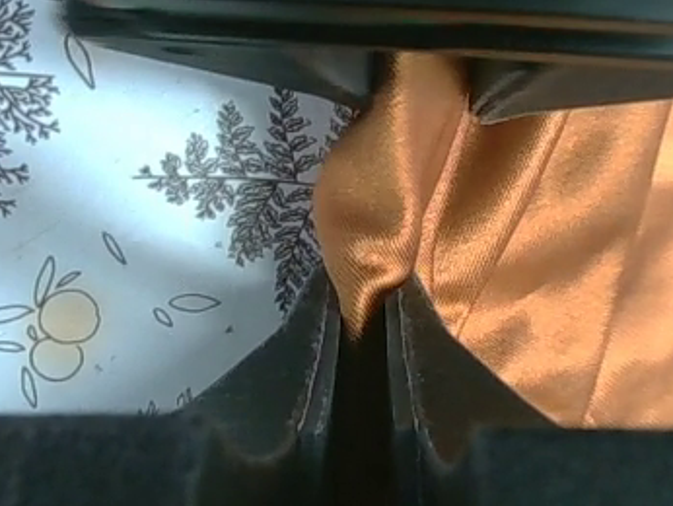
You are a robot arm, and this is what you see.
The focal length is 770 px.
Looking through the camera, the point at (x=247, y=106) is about 6 inches away.
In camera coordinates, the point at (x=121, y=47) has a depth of 3 inches.
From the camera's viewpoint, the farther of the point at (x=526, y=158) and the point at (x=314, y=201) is the point at (x=526, y=158).
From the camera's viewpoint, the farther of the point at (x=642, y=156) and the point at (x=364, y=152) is the point at (x=642, y=156).
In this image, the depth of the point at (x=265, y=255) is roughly 6 inches.
